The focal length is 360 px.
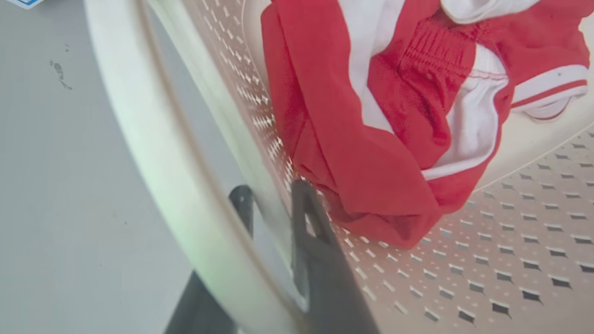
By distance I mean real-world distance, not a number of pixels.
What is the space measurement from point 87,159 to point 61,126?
0.174 ft

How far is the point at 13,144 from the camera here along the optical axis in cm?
42.3

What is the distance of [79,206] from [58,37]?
0.677 feet

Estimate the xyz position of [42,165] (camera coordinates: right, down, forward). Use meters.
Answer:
(-0.320, -0.002, 0.427)

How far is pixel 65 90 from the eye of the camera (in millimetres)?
415

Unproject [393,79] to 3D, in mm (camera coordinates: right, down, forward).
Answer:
(51, -46, 190)

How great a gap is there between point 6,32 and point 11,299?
0.345 metres

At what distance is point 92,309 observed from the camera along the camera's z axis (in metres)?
0.441

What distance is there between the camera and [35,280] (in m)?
0.441

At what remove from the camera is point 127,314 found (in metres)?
0.439

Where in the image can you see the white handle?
(145,116)

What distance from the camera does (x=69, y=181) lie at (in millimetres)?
426

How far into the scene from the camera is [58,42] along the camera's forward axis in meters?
0.409

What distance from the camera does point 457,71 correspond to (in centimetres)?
18.5

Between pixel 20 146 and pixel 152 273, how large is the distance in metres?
0.232
